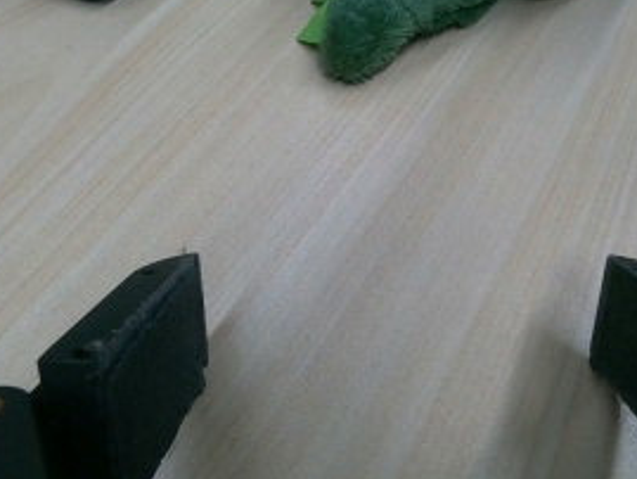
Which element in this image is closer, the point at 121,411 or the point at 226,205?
the point at 121,411

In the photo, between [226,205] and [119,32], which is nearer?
[226,205]

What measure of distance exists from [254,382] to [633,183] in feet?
0.329

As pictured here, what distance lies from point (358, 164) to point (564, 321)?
0.195 feet

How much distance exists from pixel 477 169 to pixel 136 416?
0.307 feet

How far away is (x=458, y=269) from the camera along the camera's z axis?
11.1 centimetres

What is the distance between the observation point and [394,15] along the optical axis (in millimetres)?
131

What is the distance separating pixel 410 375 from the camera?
3.96 inches

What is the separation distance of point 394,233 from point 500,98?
5.2 centimetres

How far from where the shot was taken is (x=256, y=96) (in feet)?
0.461

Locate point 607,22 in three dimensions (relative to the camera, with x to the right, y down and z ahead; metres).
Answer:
(0.086, -0.065, 0.149)

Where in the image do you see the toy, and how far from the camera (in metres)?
(399, 5), 0.131 metres

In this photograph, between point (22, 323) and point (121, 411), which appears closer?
point (121, 411)

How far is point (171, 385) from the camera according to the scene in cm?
7.8

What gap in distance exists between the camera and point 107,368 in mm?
62

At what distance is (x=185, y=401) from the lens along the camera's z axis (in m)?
0.084

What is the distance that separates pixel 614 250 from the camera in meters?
0.111

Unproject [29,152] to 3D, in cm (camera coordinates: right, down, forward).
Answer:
(-7.2, -2.2, 13.5)
